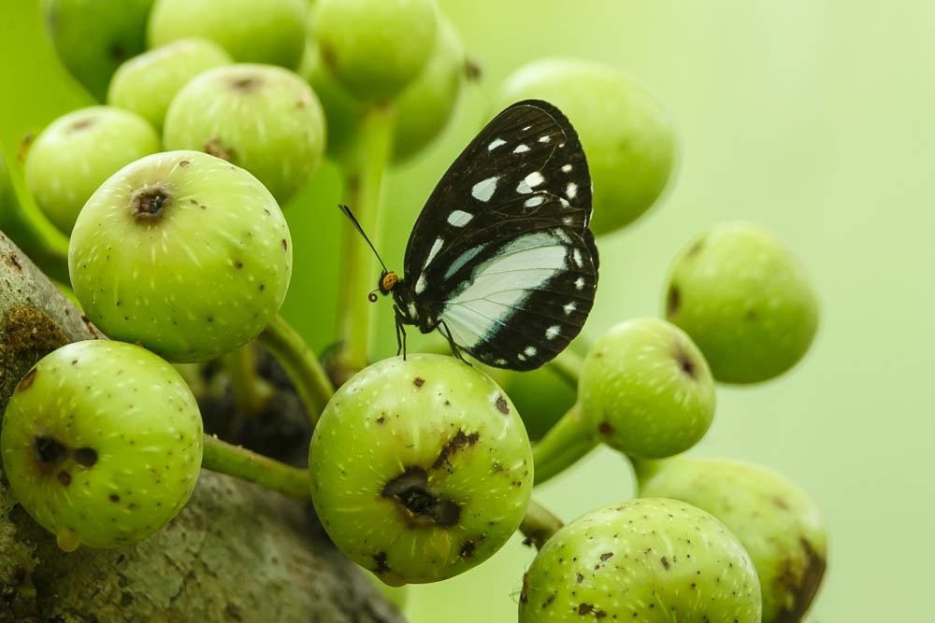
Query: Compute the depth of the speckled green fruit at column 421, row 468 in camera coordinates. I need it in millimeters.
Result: 203
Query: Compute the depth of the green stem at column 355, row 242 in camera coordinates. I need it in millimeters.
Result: 282
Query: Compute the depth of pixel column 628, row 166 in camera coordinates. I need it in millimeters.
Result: 278
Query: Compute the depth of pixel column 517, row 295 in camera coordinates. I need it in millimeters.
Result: 216
